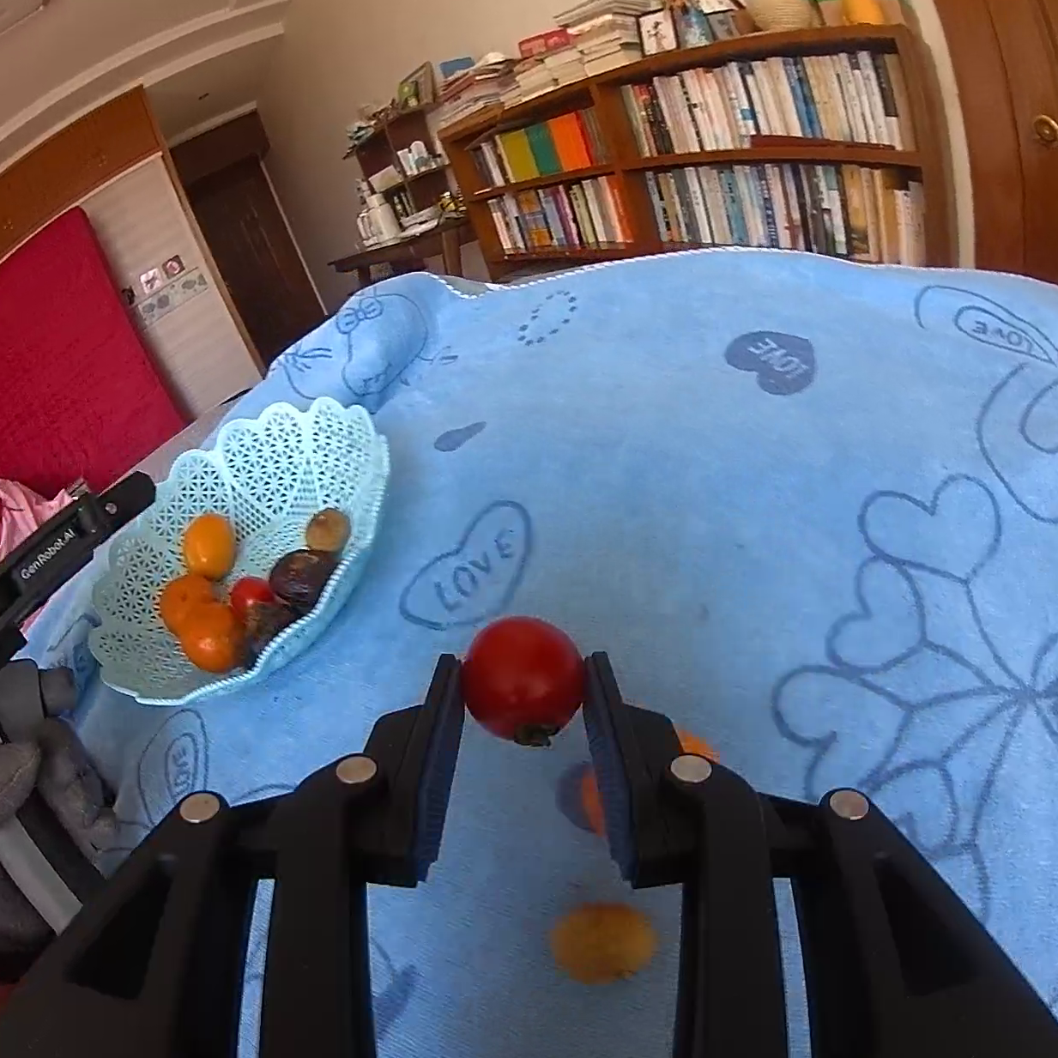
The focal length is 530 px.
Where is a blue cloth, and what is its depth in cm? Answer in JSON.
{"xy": [892, 531], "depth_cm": 18.8}
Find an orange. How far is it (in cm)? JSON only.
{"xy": [210, 543], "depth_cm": 29.4}
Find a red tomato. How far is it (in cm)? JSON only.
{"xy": [520, 674], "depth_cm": 11.1}
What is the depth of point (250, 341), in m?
3.167
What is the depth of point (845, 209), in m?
0.809
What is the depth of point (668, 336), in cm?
36.3
